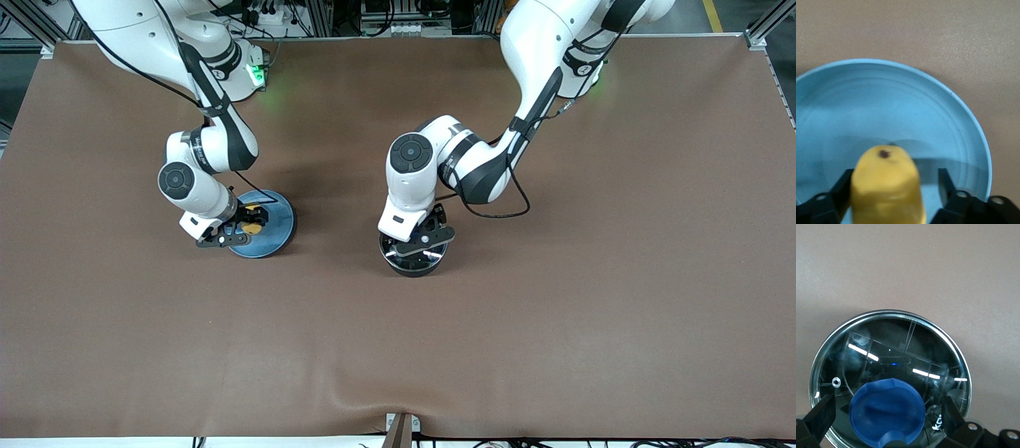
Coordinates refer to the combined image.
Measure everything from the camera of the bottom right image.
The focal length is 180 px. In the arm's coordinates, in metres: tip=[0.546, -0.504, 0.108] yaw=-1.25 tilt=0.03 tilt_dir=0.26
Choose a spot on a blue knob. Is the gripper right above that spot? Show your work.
Blue knob: pixel (887, 412)
Spot straight below the gripper: (888, 406)
Error right in the picture ~ 0.001 m
Error up in the picture ~ 0.003 m
Picture right, in the arm's axes = (cos(yaw), sin(yaw)) = (cos(-1.25), sin(-1.25)) = (0.315, -0.949)
Picture up, in the arm's axes = (-sin(yaw), cos(yaw)) = (0.949, 0.315)
Move = error right * picture right + error up * picture up = 0.001 * (0.315, -0.949) + 0.003 * (0.949, 0.315) = (0.003, 0.000) m
Goal = tip + move = (0.546, -0.504) + (0.003, 0.000) = (0.549, -0.504) m
Distance to move = sqrt(0.003**2 + 0.000**2) = 0.003 m
Lined up (within 0.02 m)? 0.003 < 0.02, so yes
